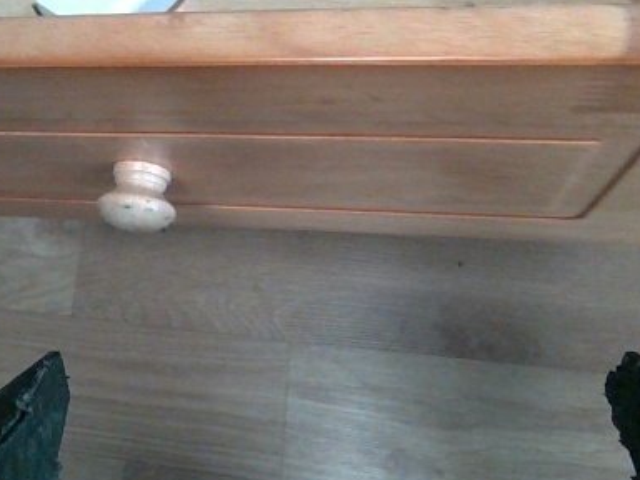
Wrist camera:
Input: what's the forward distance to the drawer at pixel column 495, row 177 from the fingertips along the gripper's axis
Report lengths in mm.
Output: 100 millimeters
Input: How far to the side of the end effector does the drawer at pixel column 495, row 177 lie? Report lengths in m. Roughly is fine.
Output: right: 0.06 meters
